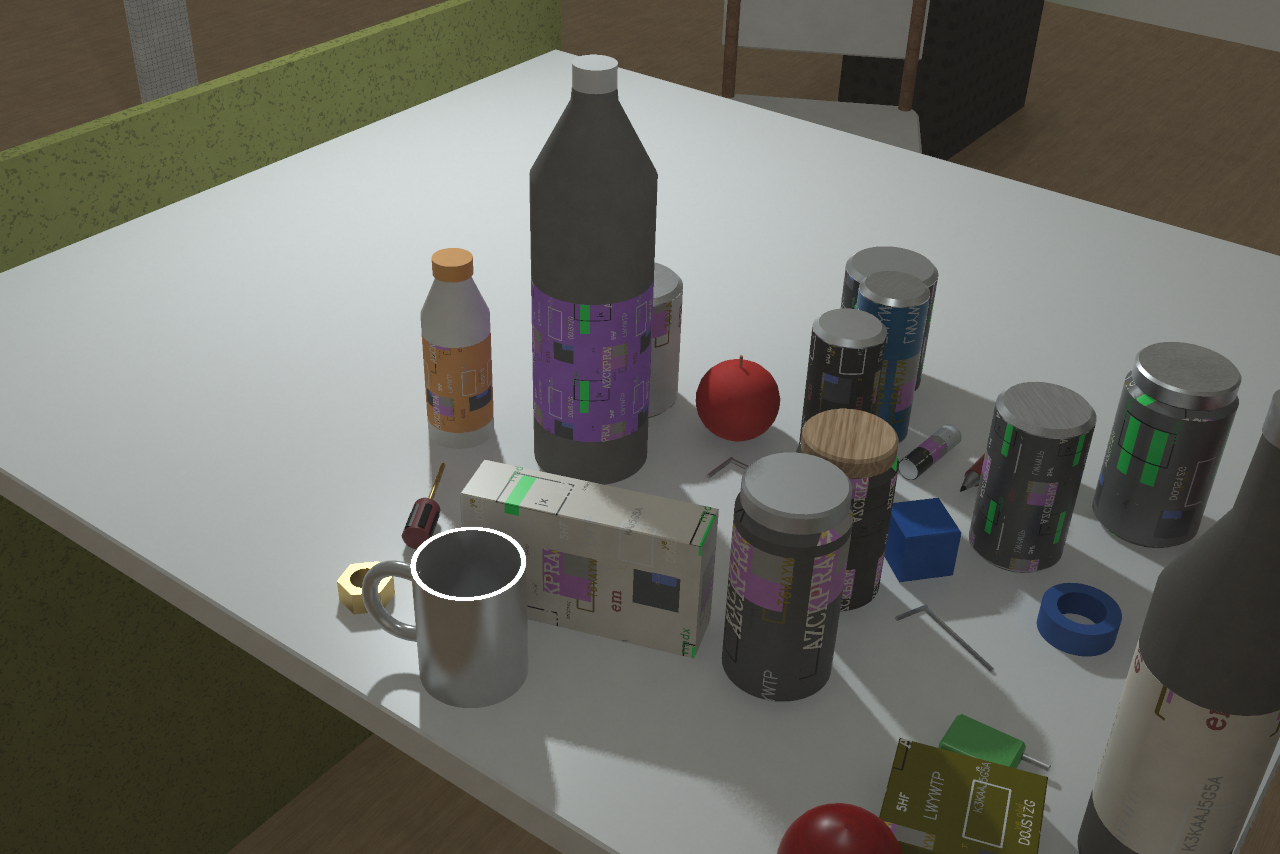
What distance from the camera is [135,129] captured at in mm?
1356

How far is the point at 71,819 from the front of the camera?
1.619 metres

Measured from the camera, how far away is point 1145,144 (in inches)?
159.48

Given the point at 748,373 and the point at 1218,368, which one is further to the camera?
the point at 748,373

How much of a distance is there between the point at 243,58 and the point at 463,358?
3.753 metres

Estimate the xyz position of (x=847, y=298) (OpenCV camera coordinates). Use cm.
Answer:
(16.8, -10.4, 112.1)

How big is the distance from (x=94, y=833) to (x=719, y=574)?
1064 mm

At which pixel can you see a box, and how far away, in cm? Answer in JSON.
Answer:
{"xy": [603, 554], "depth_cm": 86.8}

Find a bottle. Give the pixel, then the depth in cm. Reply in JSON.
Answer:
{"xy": [457, 354], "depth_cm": 103.1}

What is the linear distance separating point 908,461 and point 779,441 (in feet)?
0.345

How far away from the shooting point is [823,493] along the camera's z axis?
0.796 metres

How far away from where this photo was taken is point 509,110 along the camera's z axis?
166.1cm

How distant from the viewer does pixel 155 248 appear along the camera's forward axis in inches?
52.81

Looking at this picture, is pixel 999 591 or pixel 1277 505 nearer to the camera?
pixel 1277 505

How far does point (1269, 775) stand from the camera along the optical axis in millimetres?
825

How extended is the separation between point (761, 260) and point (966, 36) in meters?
2.613

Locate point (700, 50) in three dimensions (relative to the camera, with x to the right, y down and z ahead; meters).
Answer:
(0.201, -1.252, 4.617)

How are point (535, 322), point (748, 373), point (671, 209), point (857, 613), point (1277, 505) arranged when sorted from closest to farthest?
point (1277, 505) → point (857, 613) → point (535, 322) → point (748, 373) → point (671, 209)

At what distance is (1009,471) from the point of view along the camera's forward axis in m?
0.931
